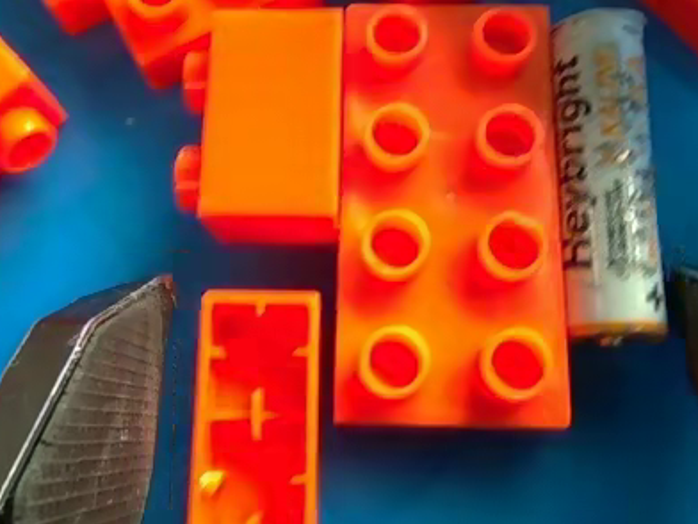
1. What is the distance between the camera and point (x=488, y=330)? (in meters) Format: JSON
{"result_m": 0.091}
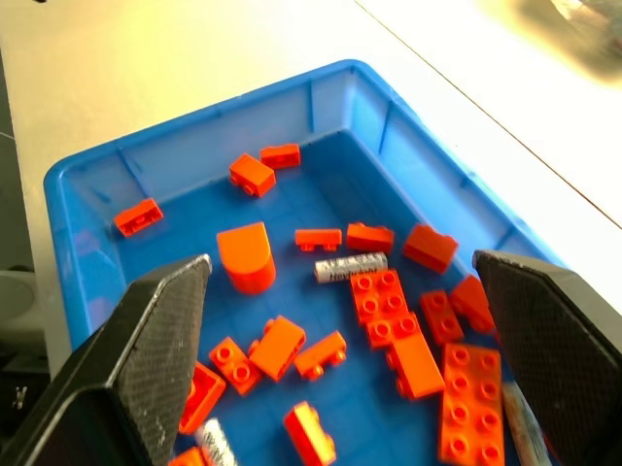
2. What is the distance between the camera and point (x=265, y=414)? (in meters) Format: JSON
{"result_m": 0.207}
